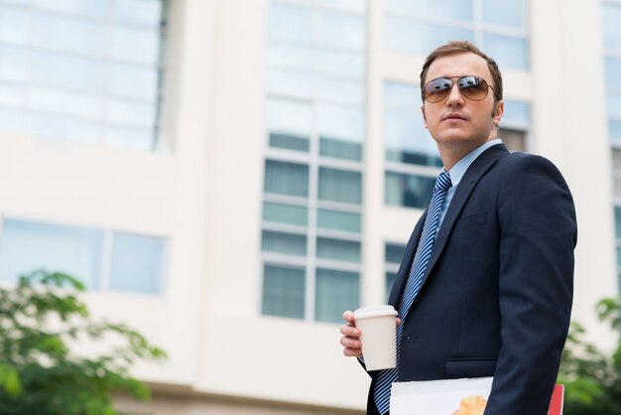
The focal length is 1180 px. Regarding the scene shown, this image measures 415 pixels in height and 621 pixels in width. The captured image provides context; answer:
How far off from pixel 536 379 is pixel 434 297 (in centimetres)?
43

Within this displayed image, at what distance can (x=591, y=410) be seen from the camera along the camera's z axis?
687 inches

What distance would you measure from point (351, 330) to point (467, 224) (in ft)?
1.38

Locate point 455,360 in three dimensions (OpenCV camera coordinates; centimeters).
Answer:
(37, 39, 298)

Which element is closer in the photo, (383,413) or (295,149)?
(383,413)

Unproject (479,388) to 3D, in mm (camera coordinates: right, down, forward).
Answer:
(408, 437, 2842)

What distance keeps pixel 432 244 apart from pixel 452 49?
1.87ft

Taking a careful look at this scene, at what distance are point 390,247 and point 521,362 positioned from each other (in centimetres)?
1983

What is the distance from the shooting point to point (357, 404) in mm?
21578

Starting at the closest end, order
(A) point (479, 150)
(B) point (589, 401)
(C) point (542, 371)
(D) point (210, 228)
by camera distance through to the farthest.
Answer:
(C) point (542, 371) < (A) point (479, 150) < (B) point (589, 401) < (D) point (210, 228)

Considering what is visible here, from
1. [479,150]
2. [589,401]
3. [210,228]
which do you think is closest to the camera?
[479,150]

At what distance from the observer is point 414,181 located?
75.8ft

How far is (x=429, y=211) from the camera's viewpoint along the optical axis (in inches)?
134

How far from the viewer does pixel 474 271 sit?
3027 millimetres

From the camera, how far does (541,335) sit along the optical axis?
9.14 feet

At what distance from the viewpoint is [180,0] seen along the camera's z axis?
75.1ft

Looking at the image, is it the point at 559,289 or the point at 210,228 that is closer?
the point at 559,289

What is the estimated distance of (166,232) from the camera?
2109cm

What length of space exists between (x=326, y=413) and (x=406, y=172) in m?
4.95

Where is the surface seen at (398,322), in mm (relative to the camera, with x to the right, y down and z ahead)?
(236, 307, 3160)

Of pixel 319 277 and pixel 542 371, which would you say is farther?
pixel 319 277

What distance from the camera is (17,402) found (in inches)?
527

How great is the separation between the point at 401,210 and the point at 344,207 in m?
1.10
